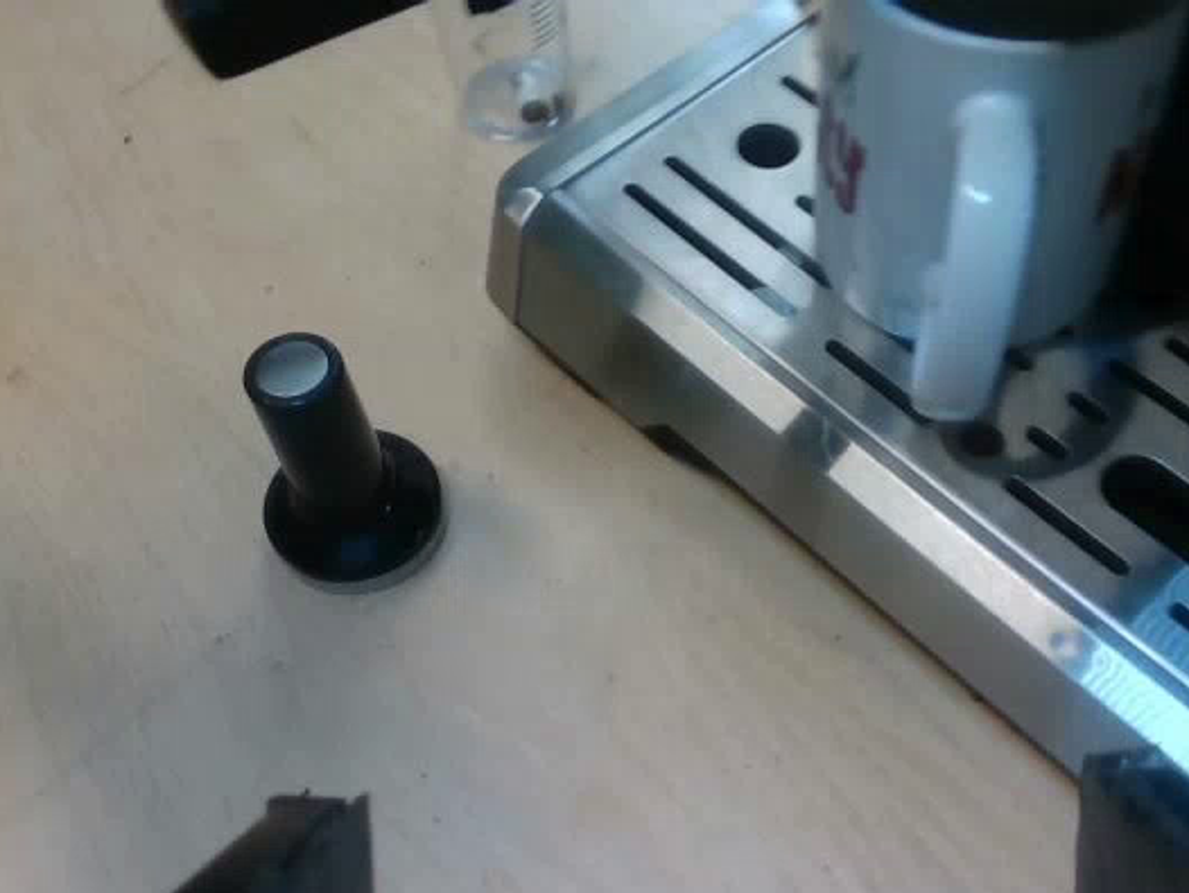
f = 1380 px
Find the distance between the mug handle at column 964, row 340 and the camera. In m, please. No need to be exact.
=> 0.29 meters.
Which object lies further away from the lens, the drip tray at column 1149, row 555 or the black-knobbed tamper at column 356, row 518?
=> The black-knobbed tamper.
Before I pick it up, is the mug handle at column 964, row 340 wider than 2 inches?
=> Nope.
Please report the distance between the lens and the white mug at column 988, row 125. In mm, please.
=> 288 millimeters.
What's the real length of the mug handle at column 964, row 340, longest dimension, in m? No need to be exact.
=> 0.07 meters.
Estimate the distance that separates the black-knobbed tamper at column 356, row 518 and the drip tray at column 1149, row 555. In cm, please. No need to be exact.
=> 21 centimeters.
